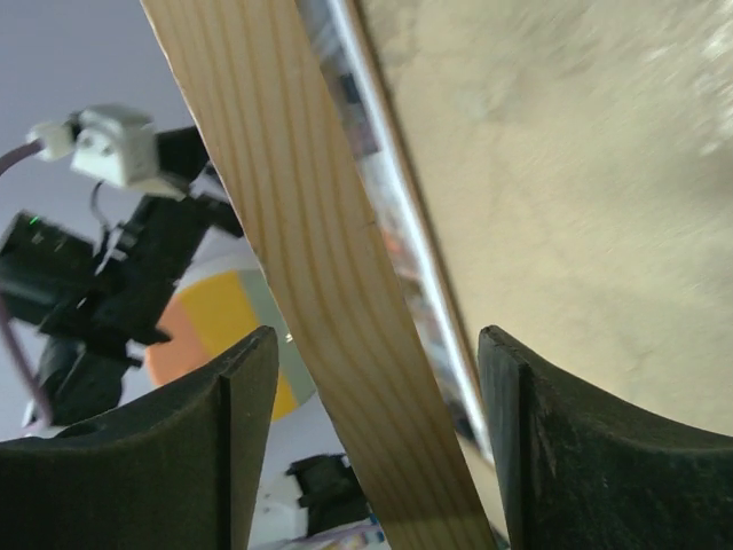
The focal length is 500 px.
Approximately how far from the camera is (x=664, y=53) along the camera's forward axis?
12.2 cm

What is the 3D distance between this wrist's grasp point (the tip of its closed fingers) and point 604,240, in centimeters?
8.6

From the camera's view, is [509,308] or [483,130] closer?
[483,130]

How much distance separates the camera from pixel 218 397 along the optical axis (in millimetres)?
94

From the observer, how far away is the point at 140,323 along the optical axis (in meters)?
0.398

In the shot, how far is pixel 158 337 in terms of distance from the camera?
1.378 feet

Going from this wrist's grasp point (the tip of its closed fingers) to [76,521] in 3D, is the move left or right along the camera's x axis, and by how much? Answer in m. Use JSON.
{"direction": "left", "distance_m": 0.036}

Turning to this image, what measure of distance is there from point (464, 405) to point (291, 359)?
1.305ft

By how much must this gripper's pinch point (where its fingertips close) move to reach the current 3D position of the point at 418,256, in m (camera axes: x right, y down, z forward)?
(0.030, -0.030, 0.166)

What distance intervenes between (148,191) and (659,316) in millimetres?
342

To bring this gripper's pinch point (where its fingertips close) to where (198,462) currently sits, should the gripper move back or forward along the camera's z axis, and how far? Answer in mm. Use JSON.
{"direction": "back", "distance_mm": 65}

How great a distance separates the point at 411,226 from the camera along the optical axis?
0.306 meters

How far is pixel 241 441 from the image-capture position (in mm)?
108

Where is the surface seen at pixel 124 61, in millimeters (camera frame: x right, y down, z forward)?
(-348, -307, 726)

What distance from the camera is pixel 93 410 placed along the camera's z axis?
401mm

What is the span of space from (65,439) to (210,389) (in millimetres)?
30

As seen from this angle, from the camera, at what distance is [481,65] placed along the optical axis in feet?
0.623

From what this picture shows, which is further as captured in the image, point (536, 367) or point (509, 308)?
point (509, 308)

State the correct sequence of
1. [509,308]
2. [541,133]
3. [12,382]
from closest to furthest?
[541,133] < [509,308] < [12,382]

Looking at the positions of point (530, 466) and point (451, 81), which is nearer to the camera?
point (530, 466)

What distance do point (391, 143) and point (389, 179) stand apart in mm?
28

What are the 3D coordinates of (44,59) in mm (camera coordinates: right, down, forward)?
(-442, -296, 696)

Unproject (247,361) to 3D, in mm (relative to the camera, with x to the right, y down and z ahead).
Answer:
(-27, 20, 114)

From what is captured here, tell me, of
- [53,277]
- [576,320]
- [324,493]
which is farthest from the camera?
[324,493]

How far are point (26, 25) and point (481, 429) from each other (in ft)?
2.547

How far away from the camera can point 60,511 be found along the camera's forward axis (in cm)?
5.4

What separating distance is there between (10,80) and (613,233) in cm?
81.0
